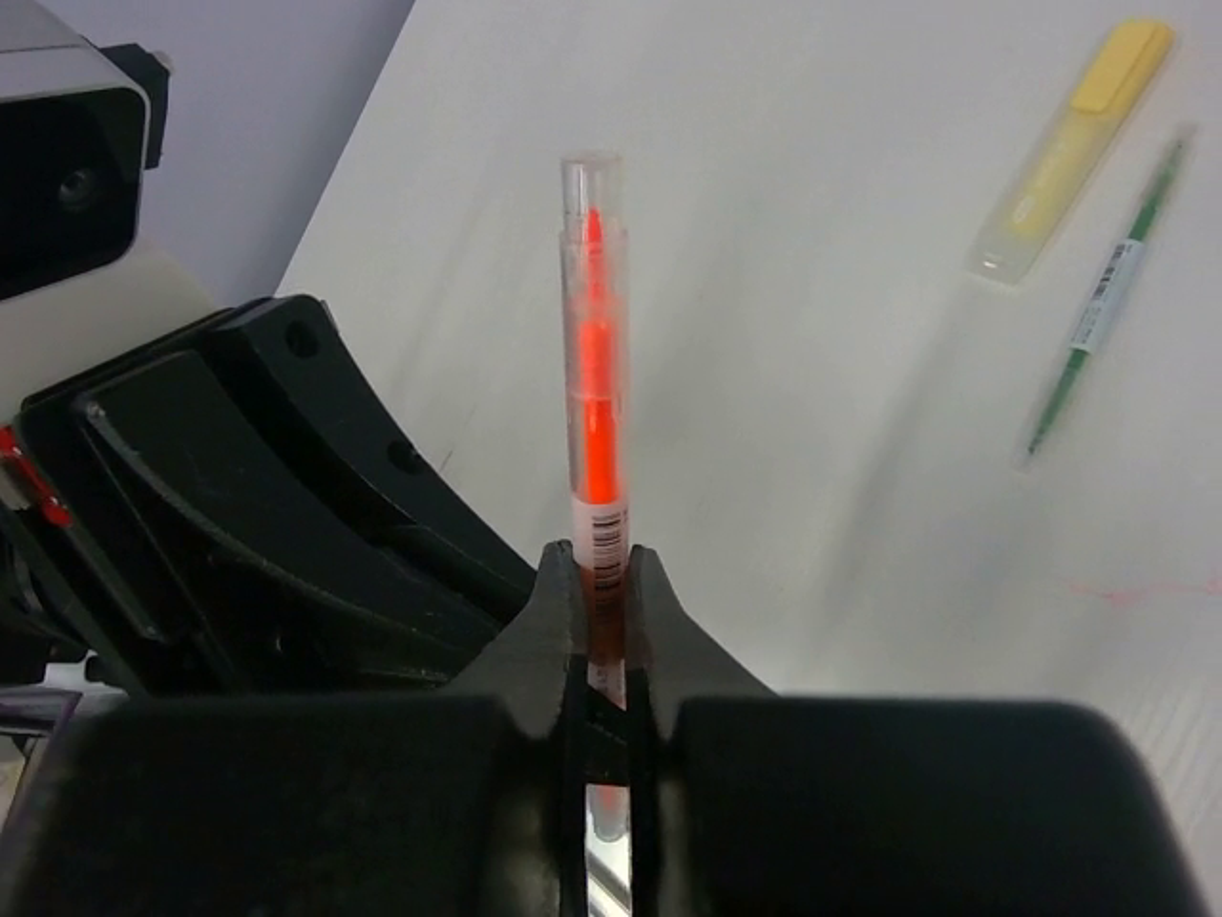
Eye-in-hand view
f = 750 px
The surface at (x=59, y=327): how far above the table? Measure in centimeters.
~28.2 centimetres.

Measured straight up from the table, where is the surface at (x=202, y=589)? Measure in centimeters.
~25.6 centimetres.

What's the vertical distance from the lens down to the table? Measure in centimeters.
~33.6 centimetres.

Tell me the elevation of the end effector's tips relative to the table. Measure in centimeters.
~21.0 centimetres.

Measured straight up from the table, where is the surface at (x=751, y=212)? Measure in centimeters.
~0.0 centimetres.

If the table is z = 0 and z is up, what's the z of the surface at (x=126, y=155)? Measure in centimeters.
~28.5 centimetres.

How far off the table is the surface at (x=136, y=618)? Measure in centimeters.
~26.2 centimetres.

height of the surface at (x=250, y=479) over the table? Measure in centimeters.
~25.8 centimetres.

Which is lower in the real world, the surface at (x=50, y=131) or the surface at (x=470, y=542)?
The surface at (x=470, y=542).

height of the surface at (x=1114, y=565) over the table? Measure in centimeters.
~0.0 centimetres.

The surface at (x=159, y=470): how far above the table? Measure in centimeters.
~27.3 centimetres.

